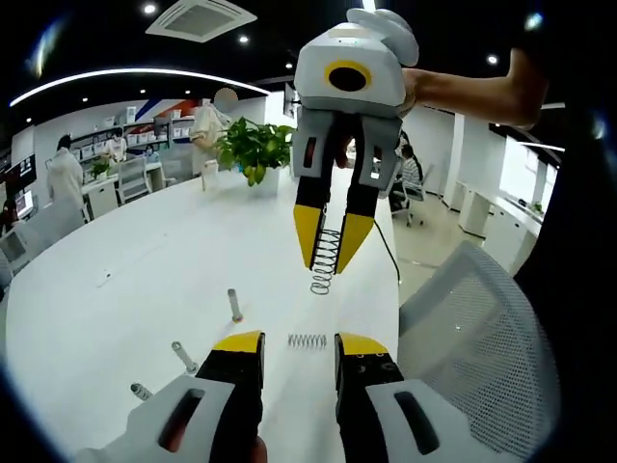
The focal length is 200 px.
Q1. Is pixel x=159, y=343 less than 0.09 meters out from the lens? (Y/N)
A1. N

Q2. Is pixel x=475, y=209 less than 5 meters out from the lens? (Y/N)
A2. Y

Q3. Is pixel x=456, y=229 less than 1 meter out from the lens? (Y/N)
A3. N

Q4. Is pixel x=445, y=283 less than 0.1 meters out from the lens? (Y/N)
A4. N

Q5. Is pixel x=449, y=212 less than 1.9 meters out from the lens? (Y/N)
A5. N

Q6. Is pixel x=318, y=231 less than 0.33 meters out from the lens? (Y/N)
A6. Y

